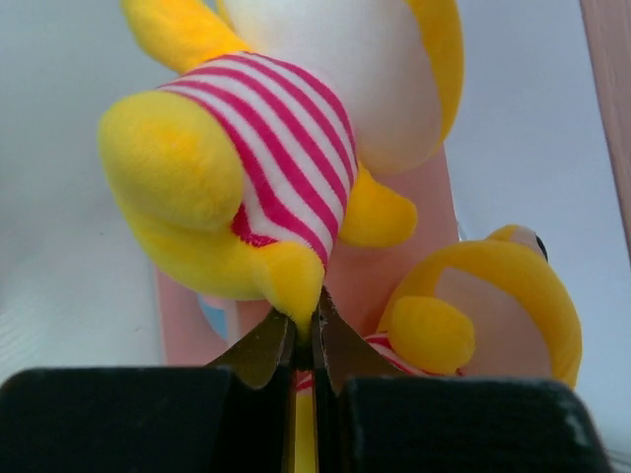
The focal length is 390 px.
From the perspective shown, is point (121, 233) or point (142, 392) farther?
point (121, 233)

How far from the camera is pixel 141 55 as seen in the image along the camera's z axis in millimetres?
359

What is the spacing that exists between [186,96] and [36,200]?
0.259 m

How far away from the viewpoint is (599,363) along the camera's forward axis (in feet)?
1.997

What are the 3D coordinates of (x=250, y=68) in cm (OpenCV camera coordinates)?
(-2.1, -5.7, 12.7)

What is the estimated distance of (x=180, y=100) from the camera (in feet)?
0.353

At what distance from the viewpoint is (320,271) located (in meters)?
0.121

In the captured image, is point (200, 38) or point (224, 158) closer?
point (224, 158)

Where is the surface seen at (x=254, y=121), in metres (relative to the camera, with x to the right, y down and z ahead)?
(-0.018, -0.036, 0.116)

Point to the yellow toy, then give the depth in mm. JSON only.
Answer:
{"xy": [286, 147], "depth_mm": 122}

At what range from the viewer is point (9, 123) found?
0.968ft

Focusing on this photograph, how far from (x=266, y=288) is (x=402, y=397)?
86 mm

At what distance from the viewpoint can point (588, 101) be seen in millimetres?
414

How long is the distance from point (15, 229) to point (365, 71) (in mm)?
292

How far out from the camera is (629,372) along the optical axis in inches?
23.02

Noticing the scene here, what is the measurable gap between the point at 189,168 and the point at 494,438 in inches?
3.60

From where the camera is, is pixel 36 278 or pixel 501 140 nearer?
pixel 36 278

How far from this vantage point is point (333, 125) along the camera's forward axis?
0.454 ft
